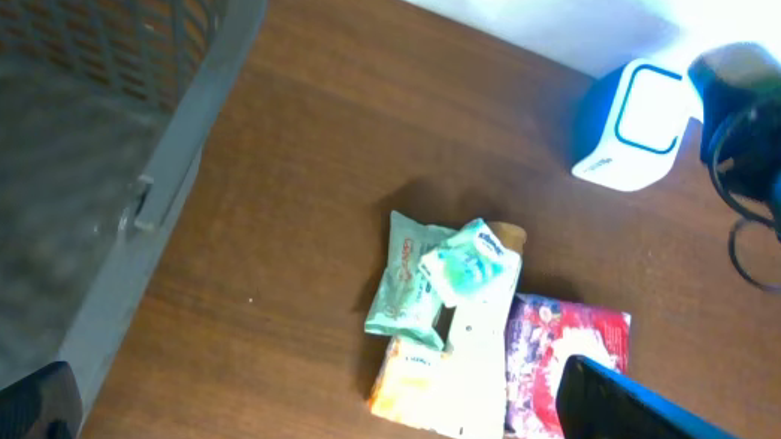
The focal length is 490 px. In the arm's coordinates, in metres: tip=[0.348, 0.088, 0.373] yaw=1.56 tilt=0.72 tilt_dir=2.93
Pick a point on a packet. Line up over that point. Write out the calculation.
Packet: pixel (405, 308)
Where the gripper would land: (248, 346)
Offset right in the picture ≈ 0.144 m
Offset up in the picture ≈ 0.038 m
Picture right, in the arm's axes = (cos(yaw), sin(yaw)) = (cos(1.56), sin(1.56)) = (0.011, 1.000)
Picture up, in the arm's axes = (-sin(yaw), cos(yaw)) = (-1.000, 0.011)
Move = offset right × picture right + offset up × picture up = 0.144 × (0.011, 1.000) + 0.038 × (-1.000, 0.011) = (-0.036, 0.144) m
Target = tip + move = (0.348, 0.088) + (-0.036, 0.144) = (0.312, 0.232) m
Distance to move = √((-0.036)² + 0.144²) = 0.148 m
Lined up already (within 0.02 m)? 0.148 ≥ 0.02, so no
